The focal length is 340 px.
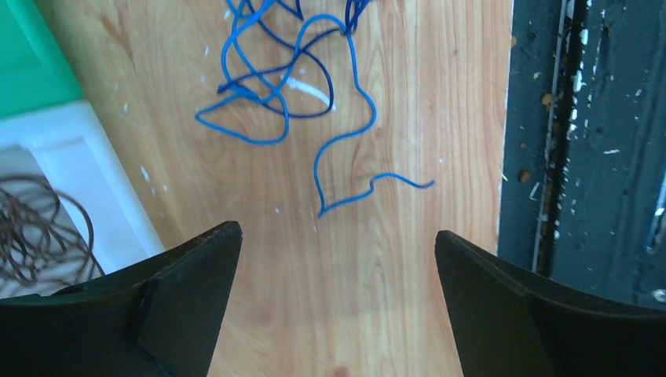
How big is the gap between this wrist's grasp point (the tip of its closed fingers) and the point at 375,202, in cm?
6.5

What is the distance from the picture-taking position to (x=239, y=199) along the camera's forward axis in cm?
20.4

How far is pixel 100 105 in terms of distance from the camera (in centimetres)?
18.1

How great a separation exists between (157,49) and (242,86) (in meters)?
0.046

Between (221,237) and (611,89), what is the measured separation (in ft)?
0.732

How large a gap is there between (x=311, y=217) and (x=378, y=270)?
0.059 metres

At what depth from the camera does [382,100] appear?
0.188 meters

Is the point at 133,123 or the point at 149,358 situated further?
the point at 133,123

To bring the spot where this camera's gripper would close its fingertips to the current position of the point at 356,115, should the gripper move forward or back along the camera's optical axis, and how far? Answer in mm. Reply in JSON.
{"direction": "forward", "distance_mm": 40}

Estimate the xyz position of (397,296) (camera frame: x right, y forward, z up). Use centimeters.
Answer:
(4.1, 23.5, -7.2)

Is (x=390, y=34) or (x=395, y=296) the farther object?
(x=395, y=296)

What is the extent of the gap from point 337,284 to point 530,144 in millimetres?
155

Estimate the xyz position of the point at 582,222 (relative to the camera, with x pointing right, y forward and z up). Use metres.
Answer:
(0.160, 0.221, -0.020)

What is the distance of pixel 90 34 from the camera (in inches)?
6.67

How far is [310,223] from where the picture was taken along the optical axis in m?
0.212

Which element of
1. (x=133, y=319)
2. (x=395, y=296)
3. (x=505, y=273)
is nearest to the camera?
(x=133, y=319)

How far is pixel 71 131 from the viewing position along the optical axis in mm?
150

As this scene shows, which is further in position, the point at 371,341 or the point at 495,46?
the point at 371,341

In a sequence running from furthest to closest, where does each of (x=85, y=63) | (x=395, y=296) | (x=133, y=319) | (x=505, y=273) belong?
(x=395, y=296) → (x=85, y=63) → (x=505, y=273) → (x=133, y=319)

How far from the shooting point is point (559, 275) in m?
0.235

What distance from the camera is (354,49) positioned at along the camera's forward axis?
17.7 cm

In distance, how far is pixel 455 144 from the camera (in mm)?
198

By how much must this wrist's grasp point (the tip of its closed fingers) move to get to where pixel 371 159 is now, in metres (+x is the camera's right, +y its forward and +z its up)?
(0.020, 0.050, 0.037)

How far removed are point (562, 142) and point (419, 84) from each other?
3.91 inches

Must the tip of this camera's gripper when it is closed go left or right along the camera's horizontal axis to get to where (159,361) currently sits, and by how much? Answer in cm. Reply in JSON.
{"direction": "left", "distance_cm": 4.4}

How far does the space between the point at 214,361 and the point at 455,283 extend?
20.5cm

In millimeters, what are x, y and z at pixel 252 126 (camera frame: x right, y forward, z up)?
(-48, 189, 37)
